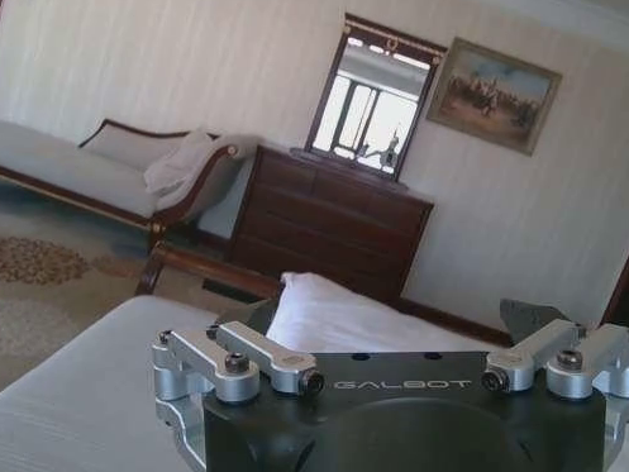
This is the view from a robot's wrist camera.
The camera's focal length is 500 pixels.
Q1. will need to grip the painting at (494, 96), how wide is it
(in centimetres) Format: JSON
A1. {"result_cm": 79.5}

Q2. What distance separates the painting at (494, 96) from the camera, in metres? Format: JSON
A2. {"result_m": 3.535}

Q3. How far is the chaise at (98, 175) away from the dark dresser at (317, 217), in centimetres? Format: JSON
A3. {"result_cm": 133.8}

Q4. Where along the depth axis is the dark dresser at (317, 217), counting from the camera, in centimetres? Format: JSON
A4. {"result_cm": 318.1}

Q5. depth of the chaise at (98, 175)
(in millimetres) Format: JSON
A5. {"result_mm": 2972}

